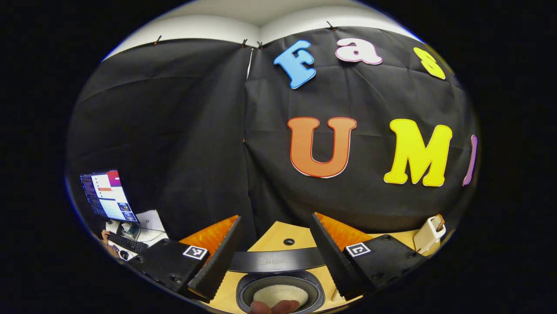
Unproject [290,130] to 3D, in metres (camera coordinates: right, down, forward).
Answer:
(0.067, -0.155, 0.658)

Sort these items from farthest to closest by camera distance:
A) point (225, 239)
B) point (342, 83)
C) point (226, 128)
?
point (226, 128), point (342, 83), point (225, 239)

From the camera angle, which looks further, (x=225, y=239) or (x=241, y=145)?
(x=241, y=145)

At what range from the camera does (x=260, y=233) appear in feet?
2.765

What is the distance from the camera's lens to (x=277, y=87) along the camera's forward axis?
0.648 metres

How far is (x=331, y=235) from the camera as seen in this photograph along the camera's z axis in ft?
0.299

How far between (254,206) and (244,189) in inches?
5.56

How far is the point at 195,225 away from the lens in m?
0.662

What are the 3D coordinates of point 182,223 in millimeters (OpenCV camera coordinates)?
(-576, 456, 612)

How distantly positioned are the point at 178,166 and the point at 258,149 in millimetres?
445

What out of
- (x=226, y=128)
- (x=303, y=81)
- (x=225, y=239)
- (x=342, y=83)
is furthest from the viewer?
(x=226, y=128)

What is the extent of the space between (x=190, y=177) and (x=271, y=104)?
0.615 meters

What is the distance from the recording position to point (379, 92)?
14.30 inches

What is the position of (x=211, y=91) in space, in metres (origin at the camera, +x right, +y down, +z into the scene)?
(-0.350, -0.406, 0.602)

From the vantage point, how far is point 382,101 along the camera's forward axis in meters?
0.367

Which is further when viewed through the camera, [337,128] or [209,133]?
[209,133]

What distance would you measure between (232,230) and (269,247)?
554 mm

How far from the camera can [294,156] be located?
639 millimetres

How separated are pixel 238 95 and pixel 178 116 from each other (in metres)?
0.363

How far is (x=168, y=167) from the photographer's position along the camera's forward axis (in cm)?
54.5

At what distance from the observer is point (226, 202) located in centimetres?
75.6

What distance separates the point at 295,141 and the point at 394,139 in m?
0.440

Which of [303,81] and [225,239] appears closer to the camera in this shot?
[225,239]
